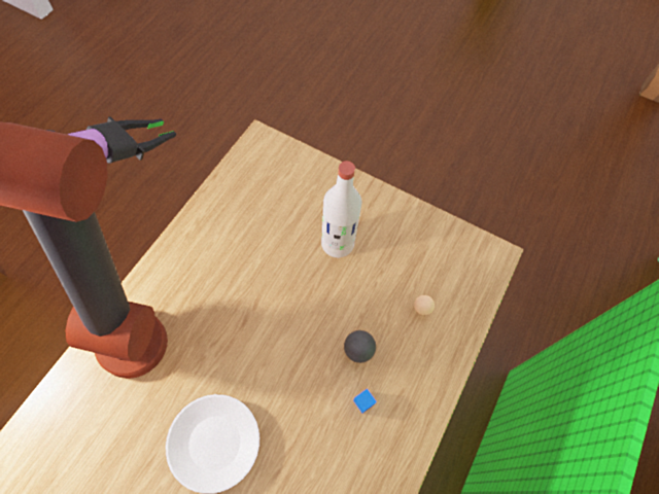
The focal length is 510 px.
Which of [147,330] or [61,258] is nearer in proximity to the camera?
[61,258]

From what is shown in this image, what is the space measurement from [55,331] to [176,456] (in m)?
1.142

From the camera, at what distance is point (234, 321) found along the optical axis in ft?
3.563

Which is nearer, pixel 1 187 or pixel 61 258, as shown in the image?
pixel 1 187

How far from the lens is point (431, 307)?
107.9 cm

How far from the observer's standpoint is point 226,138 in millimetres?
2250

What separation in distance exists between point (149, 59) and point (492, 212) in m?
1.757

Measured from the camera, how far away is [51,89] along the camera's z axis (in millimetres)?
2337

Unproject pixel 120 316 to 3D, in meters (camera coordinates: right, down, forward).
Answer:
(-0.362, 0.121, 0.878)

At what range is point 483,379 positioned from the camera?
5.979 ft

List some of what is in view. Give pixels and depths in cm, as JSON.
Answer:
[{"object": "ball", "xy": [359, 346], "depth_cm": 100.5}, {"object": "plate", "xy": [212, 444], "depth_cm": 97.3}, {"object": "cube", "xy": [365, 400], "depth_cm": 99.3}]

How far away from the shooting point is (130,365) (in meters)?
1.002

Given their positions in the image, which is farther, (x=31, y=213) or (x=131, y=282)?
(x=131, y=282)

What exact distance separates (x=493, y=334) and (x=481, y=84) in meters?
1.248

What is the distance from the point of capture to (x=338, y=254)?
45.17 inches

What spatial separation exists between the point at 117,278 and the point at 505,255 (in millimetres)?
833

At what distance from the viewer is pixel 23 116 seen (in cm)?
226.1

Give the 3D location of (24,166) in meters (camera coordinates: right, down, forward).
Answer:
(-0.361, -0.096, 0.599)
